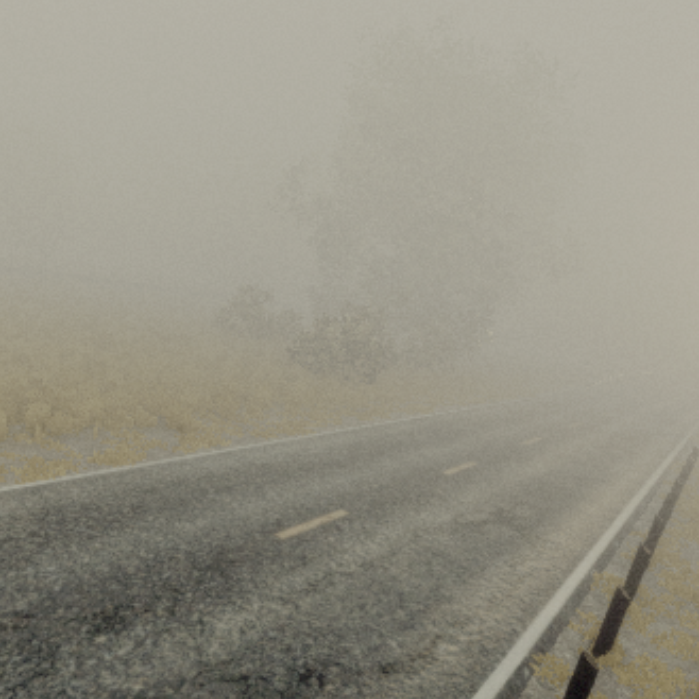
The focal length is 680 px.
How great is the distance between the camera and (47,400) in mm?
14484

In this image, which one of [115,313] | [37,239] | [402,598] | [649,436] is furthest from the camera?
[37,239]

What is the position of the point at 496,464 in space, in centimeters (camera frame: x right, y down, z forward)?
(382, 321, 1919)

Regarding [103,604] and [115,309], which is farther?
[115,309]

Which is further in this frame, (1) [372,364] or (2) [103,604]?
(1) [372,364]

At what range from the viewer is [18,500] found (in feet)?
30.2

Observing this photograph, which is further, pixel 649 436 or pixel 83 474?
pixel 649 436

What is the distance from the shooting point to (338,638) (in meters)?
7.60

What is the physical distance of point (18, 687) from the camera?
5129 millimetres

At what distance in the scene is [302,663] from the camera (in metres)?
6.85

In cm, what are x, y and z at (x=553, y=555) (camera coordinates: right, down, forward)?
(362, 381, 1282)

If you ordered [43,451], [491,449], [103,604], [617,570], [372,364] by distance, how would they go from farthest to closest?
[372,364] → [491,449] → [617,570] → [43,451] → [103,604]

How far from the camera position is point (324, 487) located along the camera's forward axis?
13.3 meters

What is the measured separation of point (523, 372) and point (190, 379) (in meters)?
34.0

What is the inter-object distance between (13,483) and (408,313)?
111 feet

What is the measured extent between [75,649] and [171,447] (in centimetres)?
875

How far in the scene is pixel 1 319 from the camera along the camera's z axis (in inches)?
981

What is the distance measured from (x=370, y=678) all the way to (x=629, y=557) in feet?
29.5

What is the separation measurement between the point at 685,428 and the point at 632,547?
89.1 feet

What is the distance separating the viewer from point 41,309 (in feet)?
103
